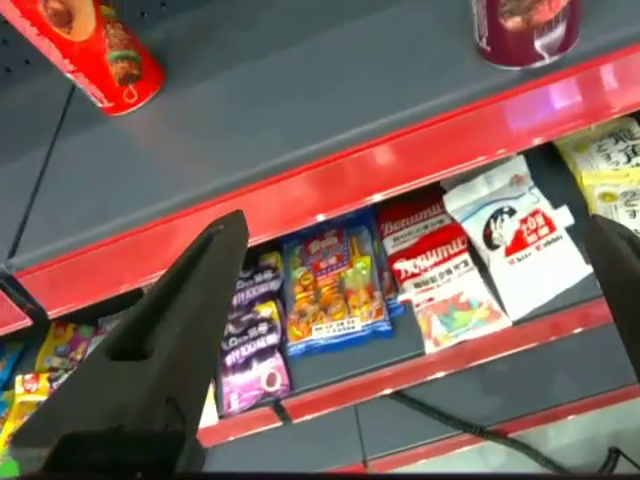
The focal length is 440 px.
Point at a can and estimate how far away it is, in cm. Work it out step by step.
Pixel: (527, 28)
Edge pixels: (475, 34), (578, 34)
Size in pixels = 578 - 475 = 103 px
Real size: about 6.1 cm
Distance from the camera = focal length * real size / size in pixels = 440 * 6.1 / 103 = 26.1 cm
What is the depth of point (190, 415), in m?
0.088
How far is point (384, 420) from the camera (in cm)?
98.2
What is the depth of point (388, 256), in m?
0.694
